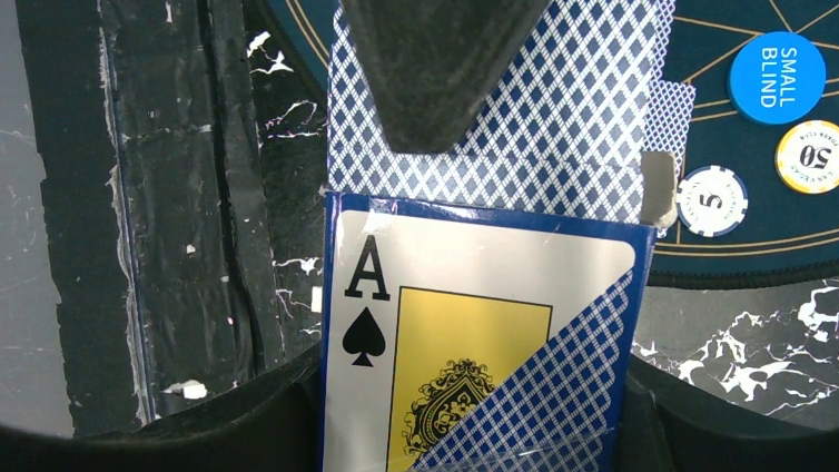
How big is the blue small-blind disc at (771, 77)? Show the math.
True span ~ 5.1 cm
Opposite edges: (729, 77), (826, 77)
Span in pixels = 826 - 729 = 97 px
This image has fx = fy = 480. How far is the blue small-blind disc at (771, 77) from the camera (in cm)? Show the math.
Depth = focal length * true span / span in pixels = 480 * 5.1 / 97 = 25.2 cm
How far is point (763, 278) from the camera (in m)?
0.273
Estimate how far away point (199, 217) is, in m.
0.307
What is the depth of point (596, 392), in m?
0.095
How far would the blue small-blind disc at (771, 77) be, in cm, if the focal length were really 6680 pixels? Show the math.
Depth = focal length * true span / span in pixels = 6680 * 5.1 / 97 = 351.2 cm
